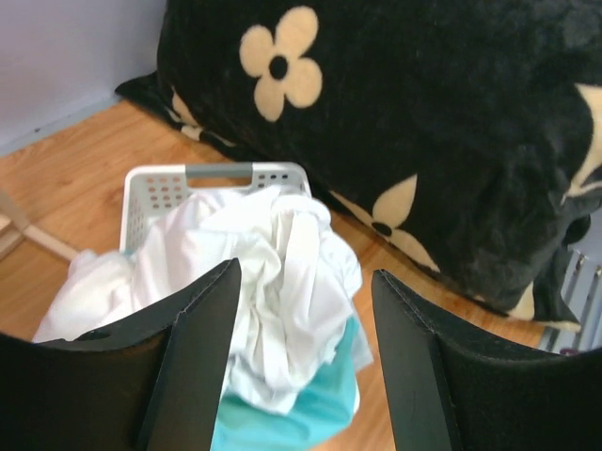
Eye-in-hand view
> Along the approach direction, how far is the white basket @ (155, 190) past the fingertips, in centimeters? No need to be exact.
Approx. 23 centimeters.
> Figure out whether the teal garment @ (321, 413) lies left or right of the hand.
Right for the teal garment @ (321, 413).
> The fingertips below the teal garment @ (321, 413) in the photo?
No.
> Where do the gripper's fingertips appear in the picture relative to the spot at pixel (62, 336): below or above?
In the picture, the gripper's fingertips are above the spot at pixel (62, 336).
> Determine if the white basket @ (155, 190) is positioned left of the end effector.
Yes.
